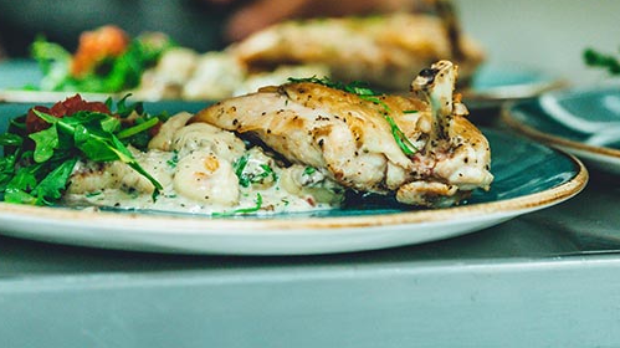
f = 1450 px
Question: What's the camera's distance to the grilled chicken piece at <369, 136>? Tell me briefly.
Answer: Looks like 21.3 inches.

